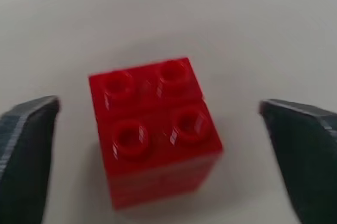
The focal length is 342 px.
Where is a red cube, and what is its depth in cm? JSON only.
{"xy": [154, 128], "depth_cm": 9.7}
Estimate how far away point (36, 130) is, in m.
0.083
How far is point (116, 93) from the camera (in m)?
0.103
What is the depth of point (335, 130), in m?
0.071
